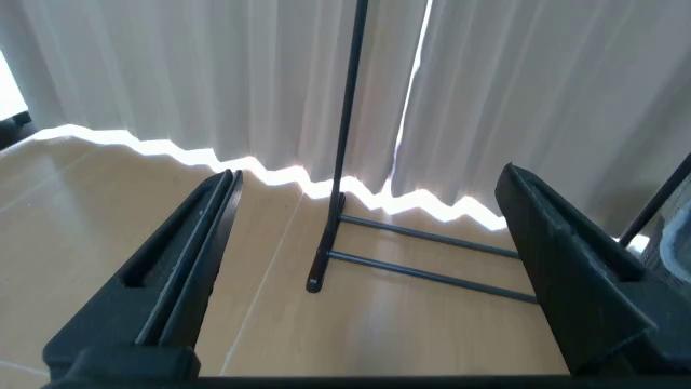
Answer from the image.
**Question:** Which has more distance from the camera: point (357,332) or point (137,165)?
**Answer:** Point (137,165) sits farther back.

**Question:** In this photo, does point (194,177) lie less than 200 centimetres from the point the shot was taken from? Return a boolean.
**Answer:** true

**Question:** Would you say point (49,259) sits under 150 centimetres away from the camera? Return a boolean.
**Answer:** true

